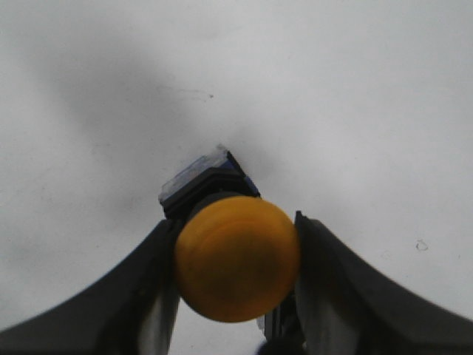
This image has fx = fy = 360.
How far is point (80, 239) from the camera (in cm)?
16.6
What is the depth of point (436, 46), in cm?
18.8
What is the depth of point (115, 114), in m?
0.157
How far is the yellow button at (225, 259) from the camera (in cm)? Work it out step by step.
True size ≈ 3.7 cm
Opposite edges: (174, 259), (299, 259)
Apparent size = 299 - 174 = 125 px
Depth = focal length * true size / apparent size = 360 * 3.7 / 125 = 10.7 cm
